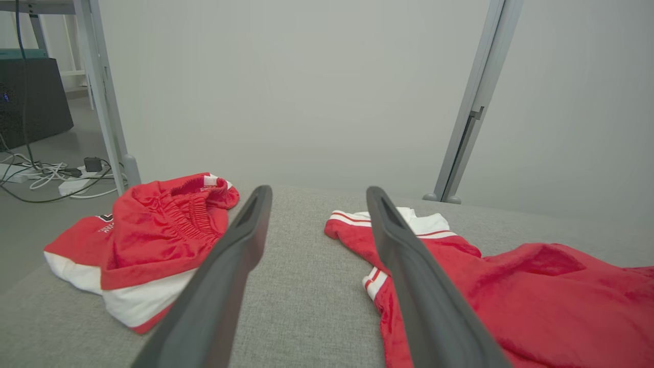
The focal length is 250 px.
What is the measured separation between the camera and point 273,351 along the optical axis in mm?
189

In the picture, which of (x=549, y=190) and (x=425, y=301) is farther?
(x=549, y=190)

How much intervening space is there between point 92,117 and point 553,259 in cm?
269.1

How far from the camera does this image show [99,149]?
54.34 inches

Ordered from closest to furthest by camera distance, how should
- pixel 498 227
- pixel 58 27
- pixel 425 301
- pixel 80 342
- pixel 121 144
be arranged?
pixel 425 301 → pixel 80 342 → pixel 498 227 → pixel 121 144 → pixel 58 27

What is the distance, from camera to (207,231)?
275 mm

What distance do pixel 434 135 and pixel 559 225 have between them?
34.2 cm

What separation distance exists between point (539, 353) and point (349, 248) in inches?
7.34

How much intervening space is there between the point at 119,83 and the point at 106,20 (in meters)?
0.161

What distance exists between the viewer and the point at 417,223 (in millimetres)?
333

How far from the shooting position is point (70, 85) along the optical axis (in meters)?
2.390

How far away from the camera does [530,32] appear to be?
54.9 cm

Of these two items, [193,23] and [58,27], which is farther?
[58,27]

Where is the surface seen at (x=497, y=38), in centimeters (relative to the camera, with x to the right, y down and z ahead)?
(40.0, -32.7, 56.7)

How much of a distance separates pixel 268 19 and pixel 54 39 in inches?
121.07

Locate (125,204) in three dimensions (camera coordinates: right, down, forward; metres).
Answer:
(-0.207, 0.027, 0.252)

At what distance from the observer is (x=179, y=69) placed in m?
0.658

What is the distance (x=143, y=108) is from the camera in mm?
713

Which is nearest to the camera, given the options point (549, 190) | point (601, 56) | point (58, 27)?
point (601, 56)

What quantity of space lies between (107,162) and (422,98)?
4.609ft

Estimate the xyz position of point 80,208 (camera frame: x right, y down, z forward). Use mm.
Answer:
(-935, 116, 911)

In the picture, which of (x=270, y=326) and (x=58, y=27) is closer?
(x=270, y=326)

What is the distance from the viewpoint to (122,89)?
0.695 m
